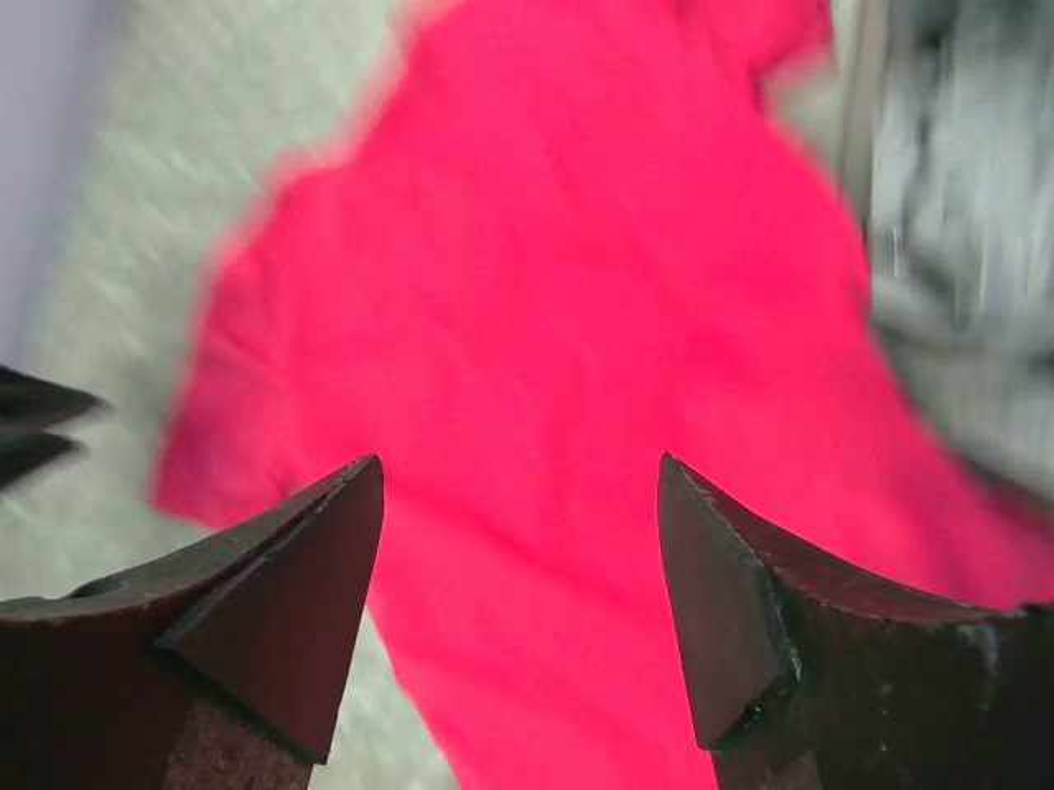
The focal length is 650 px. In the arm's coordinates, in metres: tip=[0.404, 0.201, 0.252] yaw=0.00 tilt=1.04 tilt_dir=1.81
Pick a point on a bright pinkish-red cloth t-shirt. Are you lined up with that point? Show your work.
Bright pinkish-red cloth t-shirt: pixel (572, 270)
Going straight down, the gripper lands at: (695, 471)
Gap right in the image ~ -0.073 m
Gap up in the image ~ 0.126 m
Image right, in the arm's axes = (cos(yaw), sin(yaw)) = (cos(0.00), sin(0.00)) = (1.000, 0.000)
Image up, in the arm's axes = (-sin(yaw), cos(yaw)) = (0.000, 1.000)
Move = gap right * image right + gap up * image up = -0.073 * (1.000, 0.000) + 0.126 * (0.000, 1.000) = (-0.073, 0.126) m
New position = tip + move = (0.404, 0.201) + (-0.073, 0.126) = (0.331, 0.327) m
Length of the move = sqrt((-0.073)**2 + 0.126**2) = 0.146 m
Lined up (within 0.02 m)? 0.146 >= 0.02, so no
